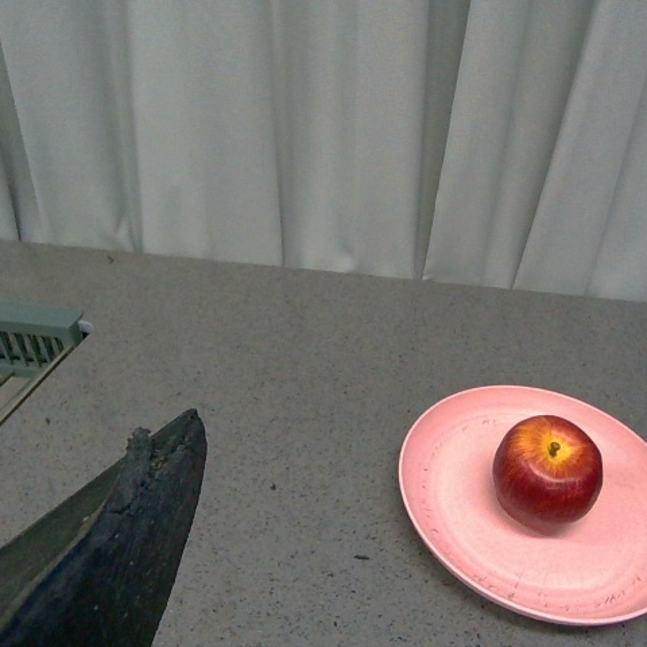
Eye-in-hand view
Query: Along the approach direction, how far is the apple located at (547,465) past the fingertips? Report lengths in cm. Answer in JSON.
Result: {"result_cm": 20.3}
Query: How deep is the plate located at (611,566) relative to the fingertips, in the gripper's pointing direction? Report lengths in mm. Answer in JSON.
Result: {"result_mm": 174}
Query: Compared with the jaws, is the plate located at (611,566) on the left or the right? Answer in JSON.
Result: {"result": "right"}
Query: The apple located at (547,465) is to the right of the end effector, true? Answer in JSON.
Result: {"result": true}
